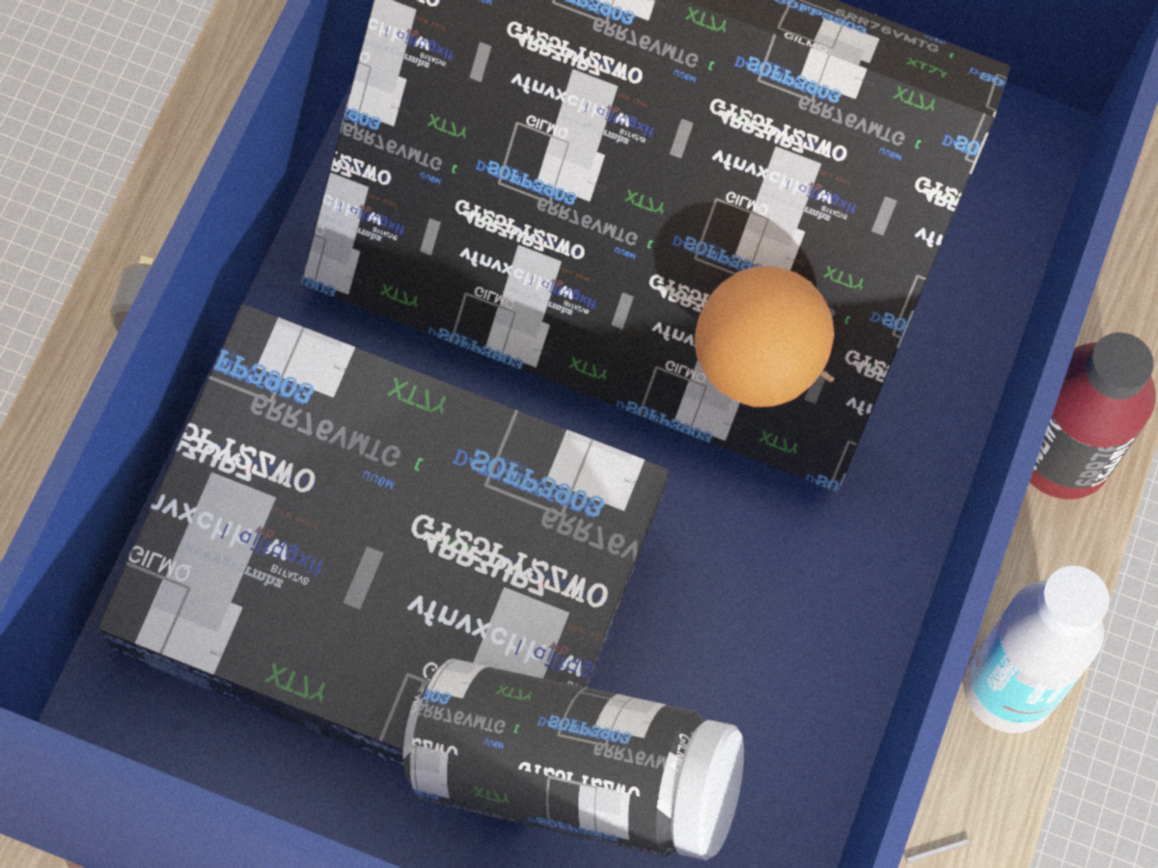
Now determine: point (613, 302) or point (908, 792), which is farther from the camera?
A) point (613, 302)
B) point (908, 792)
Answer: A) point (613, 302)
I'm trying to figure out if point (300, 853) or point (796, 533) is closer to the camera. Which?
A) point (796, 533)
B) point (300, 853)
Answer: B) point (300, 853)
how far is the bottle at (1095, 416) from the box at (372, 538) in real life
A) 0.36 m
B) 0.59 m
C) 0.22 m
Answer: A) 0.36 m
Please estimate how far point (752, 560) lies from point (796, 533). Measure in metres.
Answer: 0.03 m.
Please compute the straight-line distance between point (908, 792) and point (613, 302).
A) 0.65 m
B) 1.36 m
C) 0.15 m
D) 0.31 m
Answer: D) 0.31 m
